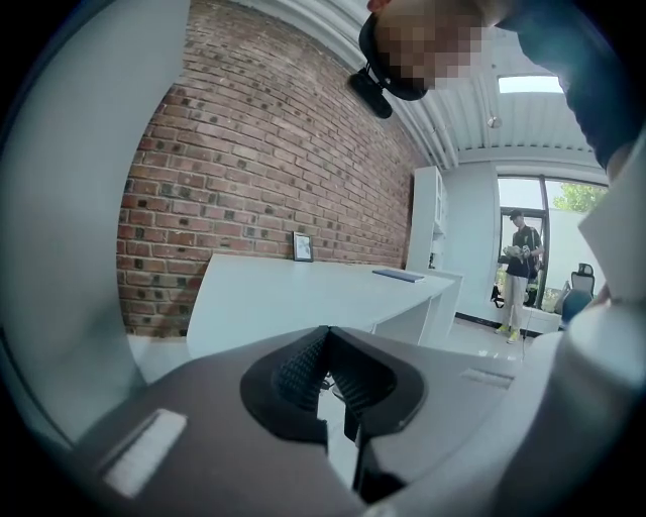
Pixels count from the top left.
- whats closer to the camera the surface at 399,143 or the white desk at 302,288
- The white desk at 302,288.
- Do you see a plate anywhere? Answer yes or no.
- No.
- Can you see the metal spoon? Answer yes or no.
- No.
